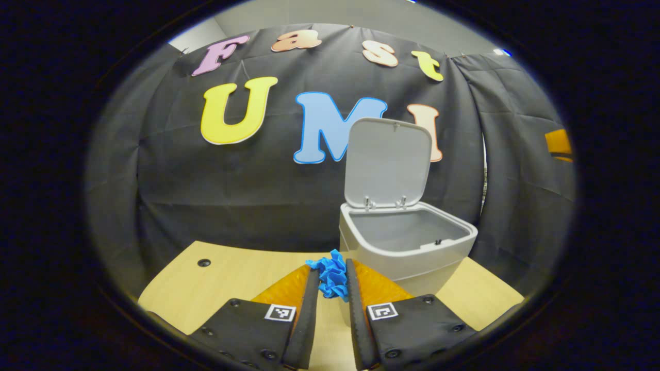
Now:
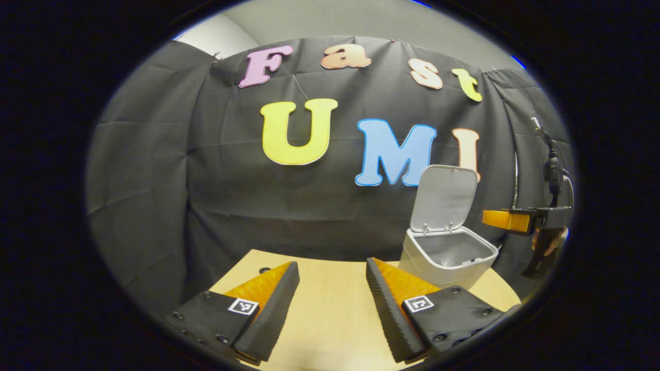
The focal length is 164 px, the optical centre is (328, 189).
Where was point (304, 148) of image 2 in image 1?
[239, 126]
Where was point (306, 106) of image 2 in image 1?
[245, 86]
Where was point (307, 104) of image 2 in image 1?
[247, 83]
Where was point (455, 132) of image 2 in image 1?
[410, 107]
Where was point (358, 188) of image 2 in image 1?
[299, 167]
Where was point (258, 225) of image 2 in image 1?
[198, 214]
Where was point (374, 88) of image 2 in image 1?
[320, 65]
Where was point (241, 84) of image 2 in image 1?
[194, 73]
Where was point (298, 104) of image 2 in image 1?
[239, 84]
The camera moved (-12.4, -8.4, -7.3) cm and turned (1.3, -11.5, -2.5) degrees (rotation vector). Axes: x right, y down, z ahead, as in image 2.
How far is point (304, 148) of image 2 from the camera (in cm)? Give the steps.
Same point in image 1: (239, 126)
Lens distortion: too large to triangulate
Estimated depth ~ 69.8 cm
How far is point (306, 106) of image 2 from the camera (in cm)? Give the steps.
Same point in image 1: (245, 86)
Lens distortion: too large to triangulate
Estimated depth ~ 67.9 cm
